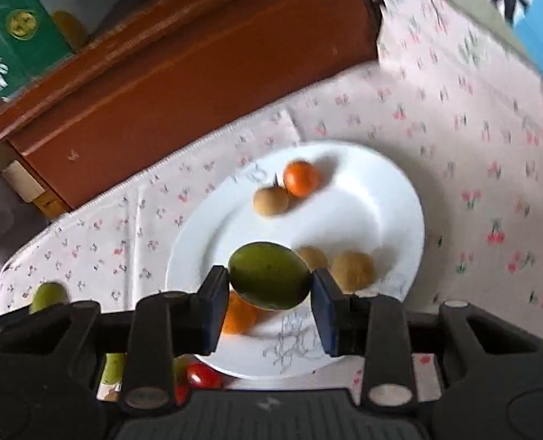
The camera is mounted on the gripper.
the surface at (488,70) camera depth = 24.2 cm
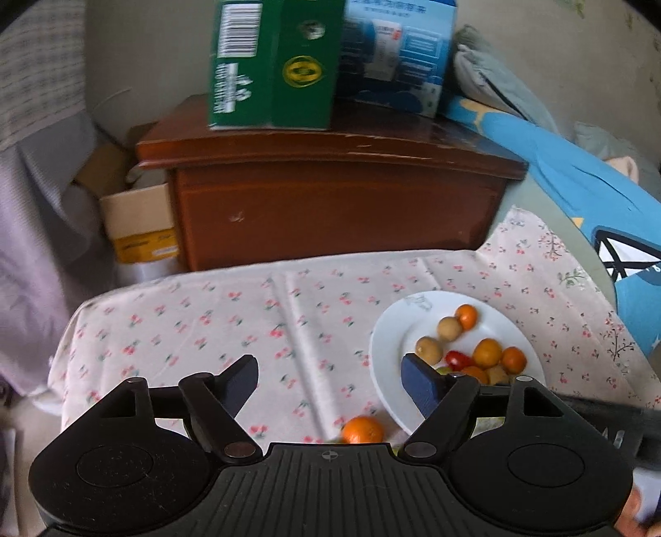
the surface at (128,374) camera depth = 23.3 cm
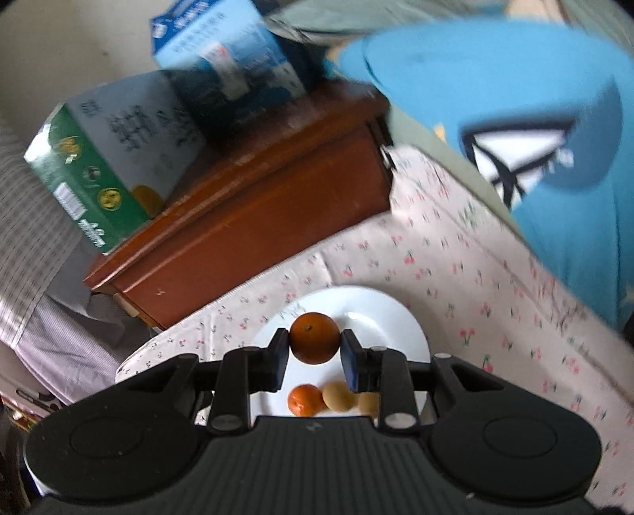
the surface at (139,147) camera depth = 33.2 cm
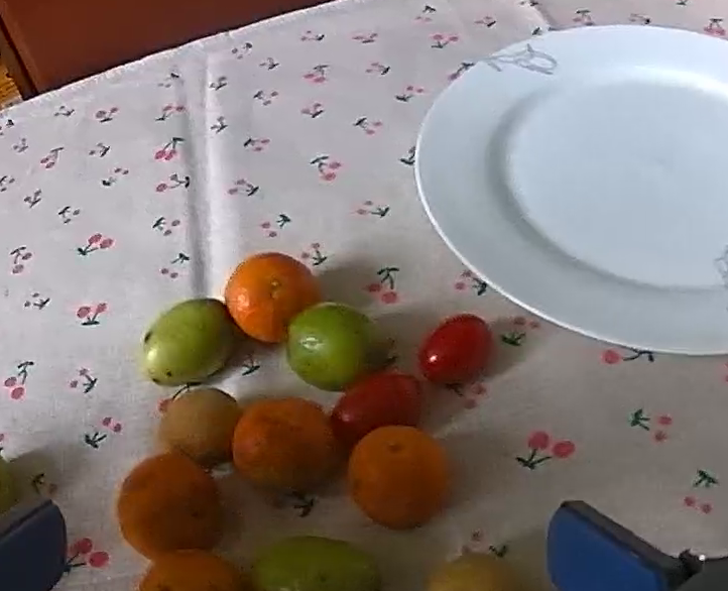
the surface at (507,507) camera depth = 21.2 cm
